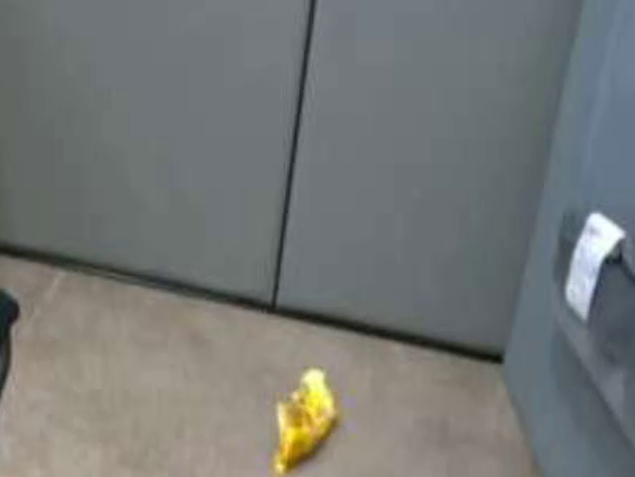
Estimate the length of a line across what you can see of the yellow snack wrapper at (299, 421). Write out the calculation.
Physical size ≈ 7.6 cm
Opposite edges: (278, 403), (322, 442)
Size in the image = √((322 - 278)² + (442 - 403)²) = 59 px
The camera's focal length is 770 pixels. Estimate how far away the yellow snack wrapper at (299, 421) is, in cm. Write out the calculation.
Depth = focal length × physical size / size in the image = 770 × 7.6 / 59 = 99.2 cm
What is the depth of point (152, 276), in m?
1.334
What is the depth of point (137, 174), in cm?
128.0
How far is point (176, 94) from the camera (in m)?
1.237
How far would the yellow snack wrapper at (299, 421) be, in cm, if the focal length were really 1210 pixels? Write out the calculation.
Depth = focal length × physical size / size in the image = 1210 × 7.6 / 59 = 155.9 cm
